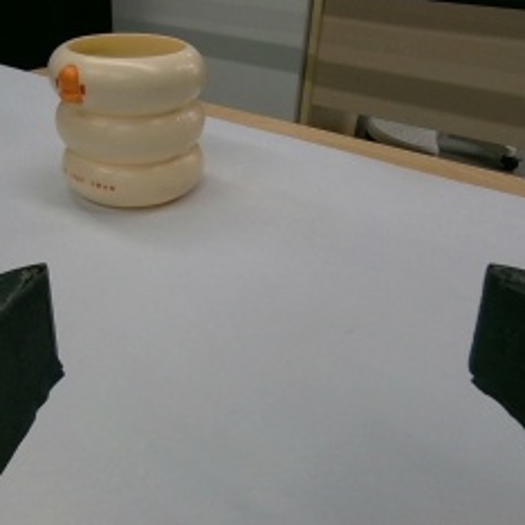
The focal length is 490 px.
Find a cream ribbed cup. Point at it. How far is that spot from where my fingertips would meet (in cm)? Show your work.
Where the fingertips would meet: pixel (256, 293), depth ≈ 11.2 cm
Cream ribbed cup: pixel (129, 120), depth ≈ 30.3 cm
Forward = object depth − fingertip depth = 30.3 − 11.2 = 19.1 cm
Right of the fingertips ≈ -6.4 cm
Down from the fingertips ≈ -9.4 cm
Total distance = √(forward² + right² + down²) = √(19.1² + (-6.4)² + (-9.4)²) = 22.2 cm
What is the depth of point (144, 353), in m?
0.228
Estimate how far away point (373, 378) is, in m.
0.221
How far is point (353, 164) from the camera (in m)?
0.420
